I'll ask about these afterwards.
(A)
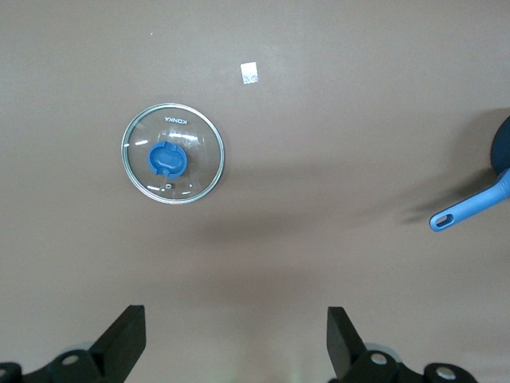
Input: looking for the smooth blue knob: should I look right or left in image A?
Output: left
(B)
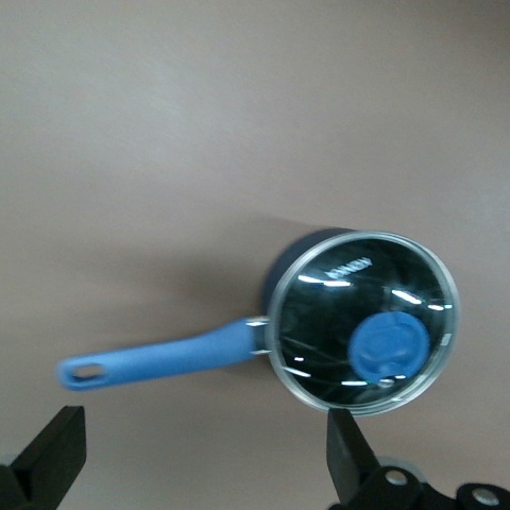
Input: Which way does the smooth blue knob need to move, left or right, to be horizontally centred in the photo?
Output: left
